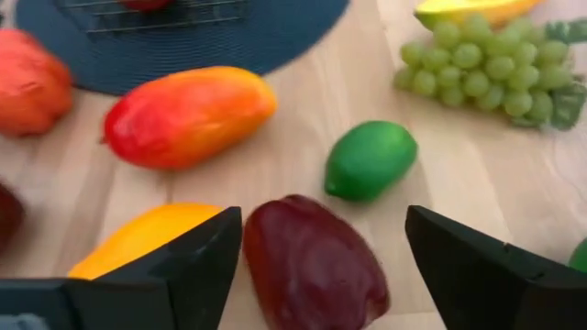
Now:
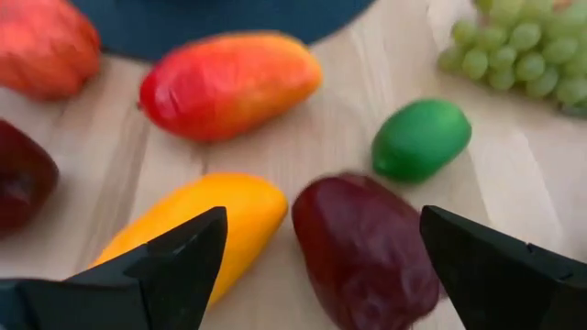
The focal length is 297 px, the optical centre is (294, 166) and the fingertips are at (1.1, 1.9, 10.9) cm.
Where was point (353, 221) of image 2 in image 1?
[296, 244]
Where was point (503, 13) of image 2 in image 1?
[445, 35]
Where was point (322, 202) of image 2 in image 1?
[267, 226]
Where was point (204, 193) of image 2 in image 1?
[160, 222]
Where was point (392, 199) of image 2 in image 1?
[332, 221]
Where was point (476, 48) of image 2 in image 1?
[423, 68]
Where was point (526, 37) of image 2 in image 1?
[466, 57]
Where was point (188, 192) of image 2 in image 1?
[146, 220]
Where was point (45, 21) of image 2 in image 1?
[10, 64]
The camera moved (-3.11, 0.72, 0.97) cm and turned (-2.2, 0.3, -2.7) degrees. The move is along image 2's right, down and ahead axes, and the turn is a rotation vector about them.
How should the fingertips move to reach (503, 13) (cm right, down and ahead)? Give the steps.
In image 1: (445, 35)
Lens distortion: small
Without the rotation = (445, 35) rotated by (2.2, -0.3, 2.7) degrees = (452, 29)
Shift in x = 452 - 503 = -51 px
Pixels from centre = 452 - 294 = 158 px
Depth = (focal length · move right - pixels from centre · move ahead) / shift = (297 · (-3.11) - 158 · 0.97) / (-51) = (-923.67 - 153.26) / (-51) = -1076.93 / (-51) = 21.1 cm
Right of the camera ≈ 15.0 cm
Down from the camera ≈ -11.0 cm
Offset = (right, down, depth) - fingertips = (15.0, -11.0, 21.1) - (1.1, 1.9, 10.9) = (13.9, -12.9, 10.2) cm
Between the fingers? no
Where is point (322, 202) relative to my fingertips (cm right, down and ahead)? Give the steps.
In image 1: (267, 226)
Lens distortion: small
Without the rotation = (267, 226) rotated by (2.2, -0.3, 2.7) degrees = (263, 213)
Shift in x = 263 - 322 = -59 px
Pixels from centre = 263 - 294 = -31 px
Depth = (focal length · move right - pixels from centre · move ahead) / shift = (297 · (-3.11) - (-31) · 0.97) / (-59) = (-923.67 - (-30.07)) / (-59) = -893.6 / (-59) = 15.1 cm
Right of the camera = (x - centre x) · depth / focal length = (322 - 294) · 15.1 / 297 = 1.4 cm
Down from the camera = (y - centre y) · depth / focal length = (202 - 166) · 15.1 / 297 = 1.8 cm
Offset = (right, down, depth) - fingertips = (1.4, 1.8, 15.1) - (1.1, 1.9, 10.9) = (0.3, -0.1, 4.2) cm
Between the fingers? no
